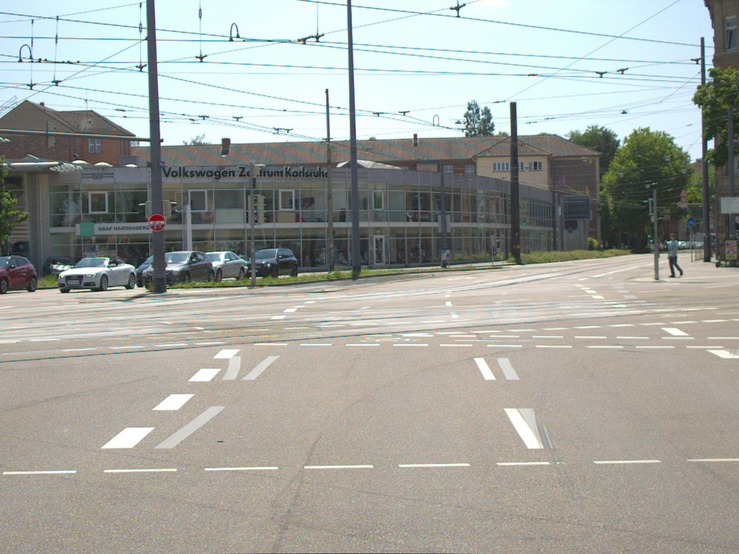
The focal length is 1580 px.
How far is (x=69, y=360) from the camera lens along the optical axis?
20.8 metres

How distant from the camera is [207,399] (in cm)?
1642

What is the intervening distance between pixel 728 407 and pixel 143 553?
8.80m

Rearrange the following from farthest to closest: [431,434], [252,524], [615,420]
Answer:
[615,420] → [431,434] → [252,524]

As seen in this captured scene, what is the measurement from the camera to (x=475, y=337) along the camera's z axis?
24.7 meters

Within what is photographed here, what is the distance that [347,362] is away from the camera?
20373mm

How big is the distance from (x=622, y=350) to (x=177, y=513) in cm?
1409

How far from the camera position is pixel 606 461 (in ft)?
38.2

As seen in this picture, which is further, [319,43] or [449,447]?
[319,43]

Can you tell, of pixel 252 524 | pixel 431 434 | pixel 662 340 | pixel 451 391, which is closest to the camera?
pixel 252 524

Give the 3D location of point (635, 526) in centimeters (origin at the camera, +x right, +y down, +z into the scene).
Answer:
(150, 140, 899)

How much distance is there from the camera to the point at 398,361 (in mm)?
20646

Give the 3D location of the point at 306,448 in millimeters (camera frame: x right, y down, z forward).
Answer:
(-494, 1350, 12488)

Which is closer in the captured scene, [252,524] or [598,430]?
[252,524]

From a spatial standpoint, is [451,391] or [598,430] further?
[451,391]

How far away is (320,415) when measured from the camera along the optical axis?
587 inches

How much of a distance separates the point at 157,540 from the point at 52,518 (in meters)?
1.08

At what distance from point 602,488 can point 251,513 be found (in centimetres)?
245

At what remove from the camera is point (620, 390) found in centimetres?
1734

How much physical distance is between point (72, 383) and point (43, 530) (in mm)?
9103

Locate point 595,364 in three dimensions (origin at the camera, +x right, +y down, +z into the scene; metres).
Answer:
(2.88, 1.10, 20.26)

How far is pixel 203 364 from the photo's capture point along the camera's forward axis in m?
20.1

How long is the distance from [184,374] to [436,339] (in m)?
6.35
